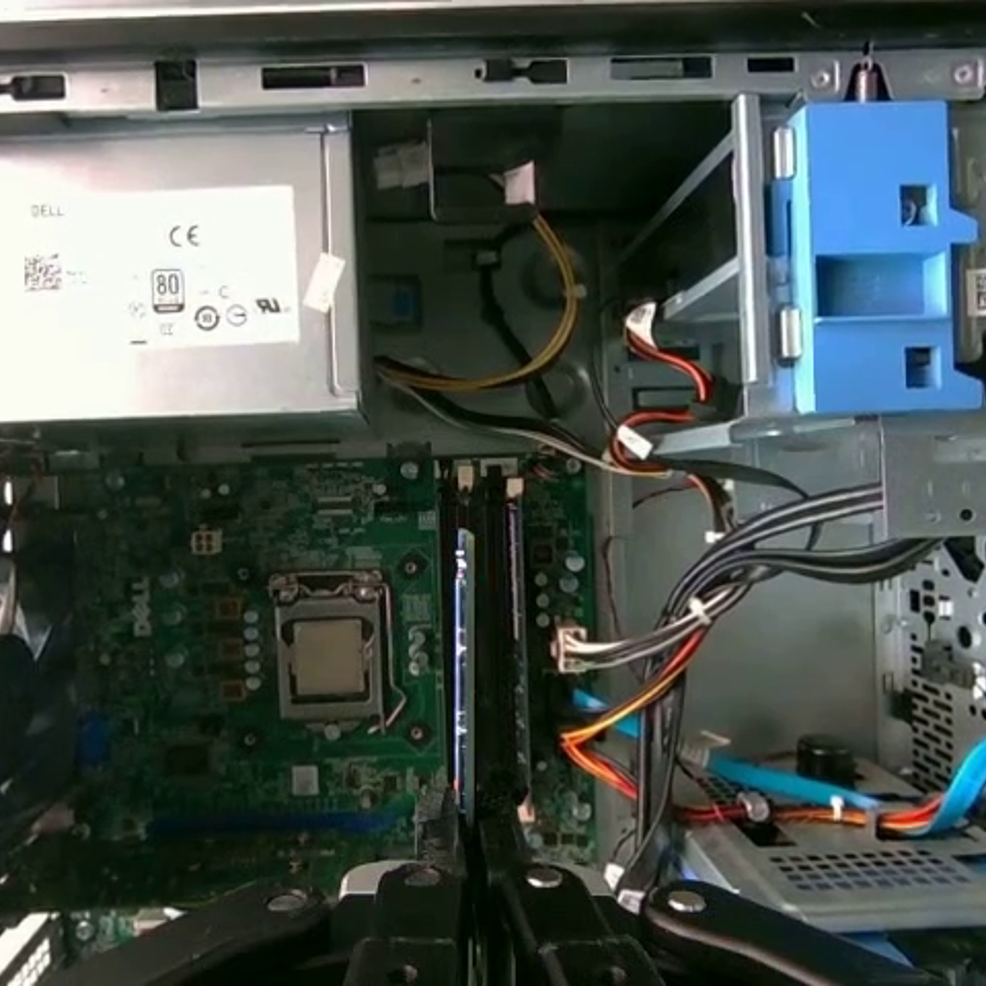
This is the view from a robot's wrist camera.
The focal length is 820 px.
Suppose a haze effect is added that grows stronger toward the top of the picture; which of the CPU socket at (329, 615) or the blue drive bracket at (867, 231) looks hazier? Format: JSON
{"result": "the blue drive bracket"}
To correct an aim that landed on the CPU socket at (329, 615) when the blue drive bracket at (867, 231) was the target, which way in the image should it move, left or right? Format: JSON
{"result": "right"}
If x runs from the photo's left edge rightward, is the blue drive bracket at (867, 231)'s x minus the CPU socket at (329, 615)'s x positive? Format: JSON
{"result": "yes"}
